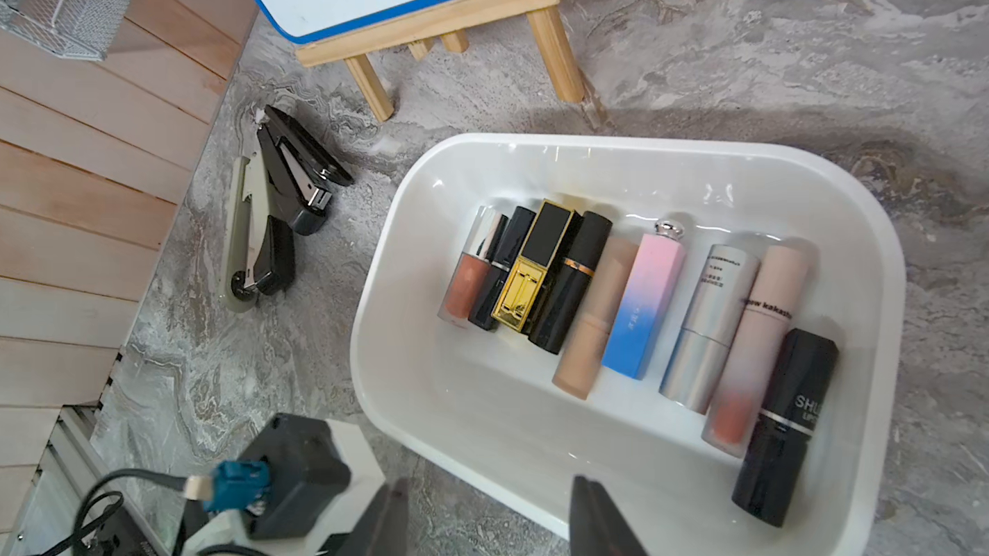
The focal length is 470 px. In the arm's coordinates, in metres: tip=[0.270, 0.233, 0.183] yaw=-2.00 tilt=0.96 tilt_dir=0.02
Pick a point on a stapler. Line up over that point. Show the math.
Stapler: at (286, 177)
Spot straight below the gripper: (675, 468)
Gap right in the picture ≈ -0.312 m
Gap up in the picture ≈ 0.221 m
Picture right, in the arm's axes = (cos(yaw), sin(yaw)) = (cos(-2.00), sin(-2.00)) = (-0.416, -0.909)
Picture up, in the arm's axes = (-sin(yaw), cos(yaw)) = (0.909, -0.416)
Move = gap right × picture right + gap up × picture up = -0.312 × (-0.416, -0.909) + 0.221 × (0.909, -0.416) = (0.331, 0.192) m
Target = tip + move = (0.270, 0.233) + (0.331, 0.192) = (0.601, 0.425) m
Distance to move = √(0.331² + 0.192²) = 0.383 m
Lined up before the move (within 0.02 m)? 0.383 ≥ 0.02, so no
